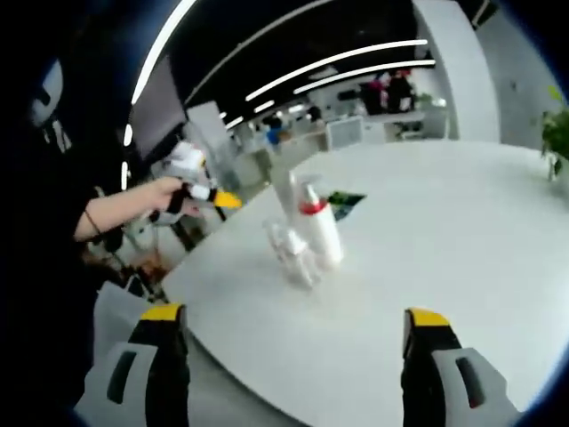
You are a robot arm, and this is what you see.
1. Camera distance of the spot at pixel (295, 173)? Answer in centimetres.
95.2
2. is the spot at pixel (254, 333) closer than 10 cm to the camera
no
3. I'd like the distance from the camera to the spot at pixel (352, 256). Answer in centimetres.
33.1
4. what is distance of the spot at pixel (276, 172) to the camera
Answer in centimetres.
29.5
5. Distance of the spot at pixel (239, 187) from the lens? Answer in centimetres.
399.8
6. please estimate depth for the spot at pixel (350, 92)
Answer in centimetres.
402.6
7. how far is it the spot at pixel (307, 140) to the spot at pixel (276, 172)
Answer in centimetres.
250.8
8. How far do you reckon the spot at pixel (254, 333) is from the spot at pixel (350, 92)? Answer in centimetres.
545.7
